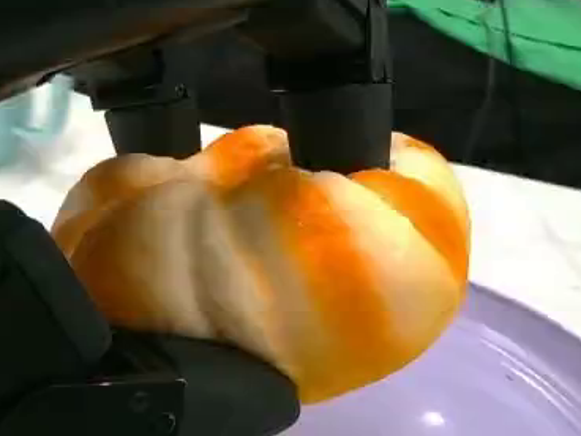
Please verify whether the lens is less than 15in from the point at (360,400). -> Yes
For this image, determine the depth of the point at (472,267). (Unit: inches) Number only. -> 15.4
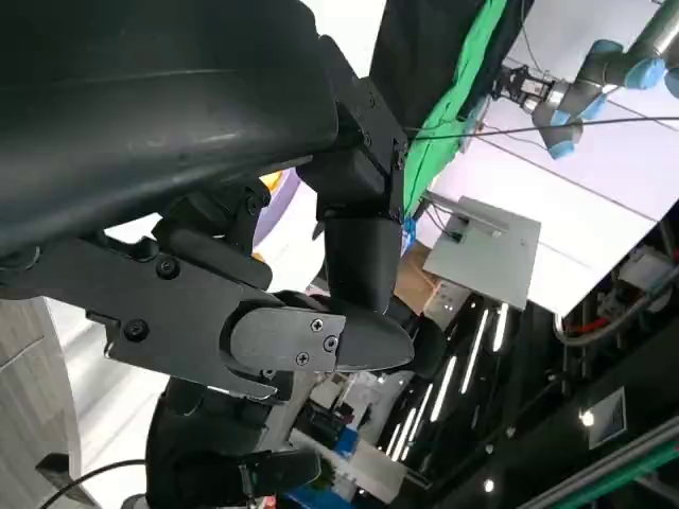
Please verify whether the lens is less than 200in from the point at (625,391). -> Yes
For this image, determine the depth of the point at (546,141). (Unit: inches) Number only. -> 53.3
